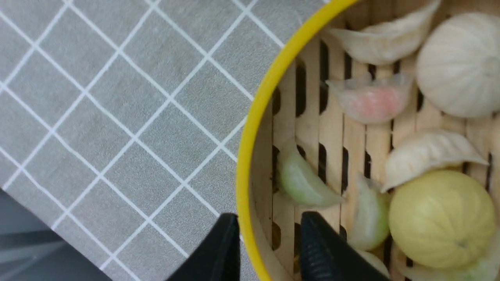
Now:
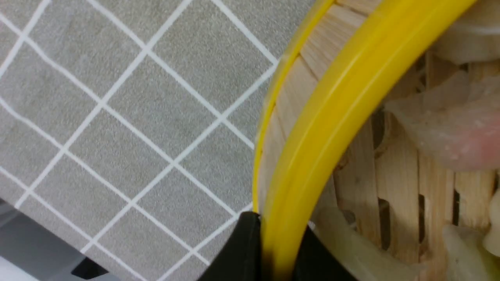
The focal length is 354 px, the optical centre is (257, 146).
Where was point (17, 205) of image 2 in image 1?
[54, 225]
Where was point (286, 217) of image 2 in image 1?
moved
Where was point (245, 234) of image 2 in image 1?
on the gripper
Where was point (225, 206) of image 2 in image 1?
hidden
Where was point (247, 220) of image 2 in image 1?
on the gripper
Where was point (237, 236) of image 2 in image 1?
on the gripper
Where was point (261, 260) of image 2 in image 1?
on the gripper
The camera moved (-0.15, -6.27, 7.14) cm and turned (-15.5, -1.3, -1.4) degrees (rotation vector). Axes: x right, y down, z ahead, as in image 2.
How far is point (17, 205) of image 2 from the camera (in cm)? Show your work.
Same point in image 1: (54, 225)
Lens distortion: small
With the camera's turn undone = (54, 225) rotated by (15.5, 1.3, 1.4) degrees = (68, 123)
Shift in y = 123 - 205 = -82 px
Pixels from centre = 123 - 146 = -23 px
Depth = (focal length * move down - pixels from centre * move ahead) / shift = (354 * (-6.27) - (-23) * 7.14) / (-82) = (-2219.58 - (-164.22)) / (-82) = -2055.36 / (-82) = 25.1 cm
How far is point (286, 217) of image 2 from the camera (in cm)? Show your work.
Same point in image 1: it moved, so can't triangulate
Depth: about 7.9 cm
